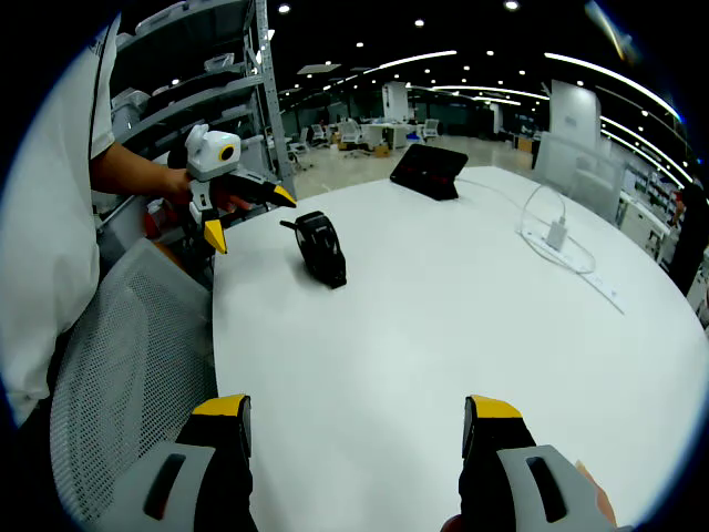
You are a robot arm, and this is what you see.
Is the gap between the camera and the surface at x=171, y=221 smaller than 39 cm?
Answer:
No.
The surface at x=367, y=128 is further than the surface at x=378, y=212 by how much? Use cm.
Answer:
Compared with the surface at x=378, y=212, the surface at x=367, y=128 is farther from the lens by 316.8 cm.
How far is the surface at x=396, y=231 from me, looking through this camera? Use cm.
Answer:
From the viewpoint of this photo, the surface at x=396, y=231 is 42.8 cm away.
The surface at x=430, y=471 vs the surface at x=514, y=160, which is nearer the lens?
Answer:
Weighing the surface at x=430, y=471 against the surface at x=514, y=160 for camera distance, the nearer is the surface at x=430, y=471.
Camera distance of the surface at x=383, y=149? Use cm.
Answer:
From the viewpoint of this photo, the surface at x=383, y=149 is 366.1 cm away.
